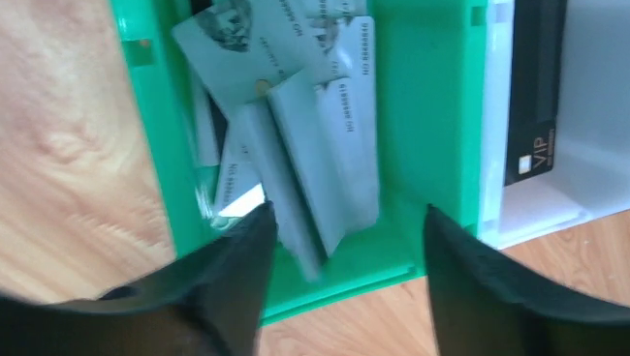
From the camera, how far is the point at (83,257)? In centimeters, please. 21.2 cm
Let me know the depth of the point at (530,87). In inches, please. 9.2 in
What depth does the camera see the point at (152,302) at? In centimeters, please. 7.1 cm
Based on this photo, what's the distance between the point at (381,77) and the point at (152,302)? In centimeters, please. 16.6 cm
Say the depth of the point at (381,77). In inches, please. 8.2 in
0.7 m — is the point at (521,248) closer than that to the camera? yes
